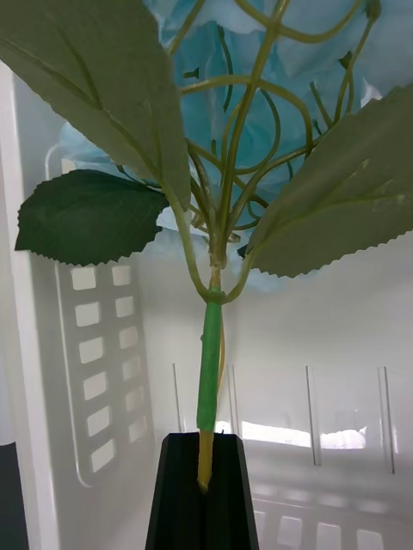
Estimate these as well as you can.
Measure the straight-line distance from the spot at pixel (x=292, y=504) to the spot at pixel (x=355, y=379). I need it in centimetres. Roughly 10.7 centimetres in a straight line.
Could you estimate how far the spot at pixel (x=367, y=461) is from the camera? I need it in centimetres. Roughly 22.9 centimetres from the viewpoint.
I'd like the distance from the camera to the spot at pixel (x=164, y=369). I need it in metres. Estimated at 0.283 metres.
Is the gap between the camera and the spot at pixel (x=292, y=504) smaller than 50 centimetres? Yes.
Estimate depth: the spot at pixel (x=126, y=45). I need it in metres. That's 0.074 metres.
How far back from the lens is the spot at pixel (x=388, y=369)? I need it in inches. 8.7 inches, roughly.
